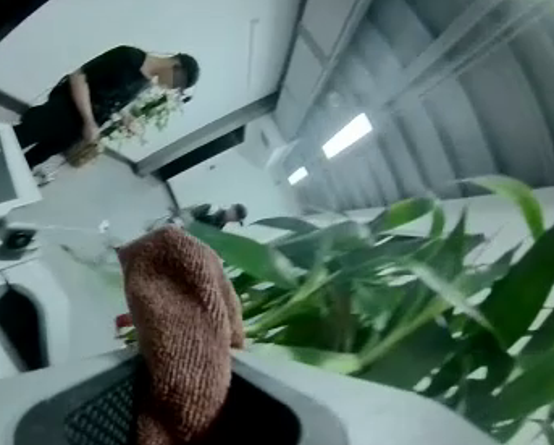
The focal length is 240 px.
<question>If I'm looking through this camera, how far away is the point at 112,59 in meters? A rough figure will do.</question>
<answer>1.0</answer>
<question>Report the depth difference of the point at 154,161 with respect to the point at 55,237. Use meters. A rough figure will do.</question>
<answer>2.7</answer>
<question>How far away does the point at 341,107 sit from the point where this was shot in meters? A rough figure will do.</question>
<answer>3.1</answer>
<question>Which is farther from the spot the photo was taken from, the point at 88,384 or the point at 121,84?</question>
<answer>point at 121,84</answer>
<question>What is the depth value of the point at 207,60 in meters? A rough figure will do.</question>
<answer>2.6</answer>
